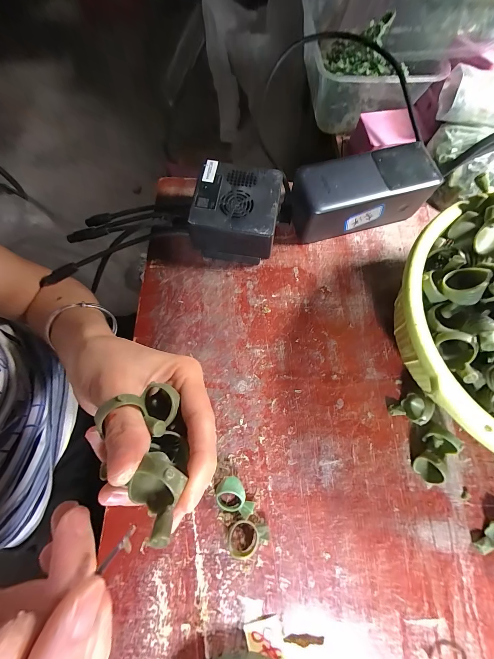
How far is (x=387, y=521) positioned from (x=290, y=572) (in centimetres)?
8.5

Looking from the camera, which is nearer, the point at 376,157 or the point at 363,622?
the point at 363,622

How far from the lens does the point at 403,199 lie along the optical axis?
248 mm

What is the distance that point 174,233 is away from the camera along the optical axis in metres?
0.270

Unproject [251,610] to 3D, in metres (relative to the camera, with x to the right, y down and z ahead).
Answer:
(0.003, 0.205, 0.192)

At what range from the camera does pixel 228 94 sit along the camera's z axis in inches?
33.39

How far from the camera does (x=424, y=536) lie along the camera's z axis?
0.206 meters

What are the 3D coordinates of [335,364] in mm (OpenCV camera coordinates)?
(82, 33, 243)

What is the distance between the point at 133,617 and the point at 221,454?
0.403ft

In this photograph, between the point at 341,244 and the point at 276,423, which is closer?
the point at 276,423

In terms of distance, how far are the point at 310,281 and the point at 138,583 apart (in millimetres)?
286

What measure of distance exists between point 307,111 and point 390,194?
57.9 cm

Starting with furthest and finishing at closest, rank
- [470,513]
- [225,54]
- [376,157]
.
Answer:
[225,54]
[376,157]
[470,513]

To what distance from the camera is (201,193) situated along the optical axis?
0.770ft

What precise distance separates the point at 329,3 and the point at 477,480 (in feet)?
2.082

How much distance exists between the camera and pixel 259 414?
23.0 centimetres

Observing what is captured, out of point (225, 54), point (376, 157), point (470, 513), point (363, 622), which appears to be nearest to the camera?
point (363, 622)

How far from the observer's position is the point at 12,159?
1337 millimetres

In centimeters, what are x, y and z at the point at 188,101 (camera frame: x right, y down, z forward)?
(-23.6, -91.2, 105.4)

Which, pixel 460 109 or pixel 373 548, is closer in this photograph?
pixel 373 548

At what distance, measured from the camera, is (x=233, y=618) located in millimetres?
190

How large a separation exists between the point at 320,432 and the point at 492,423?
4.46 inches

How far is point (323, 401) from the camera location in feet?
0.765
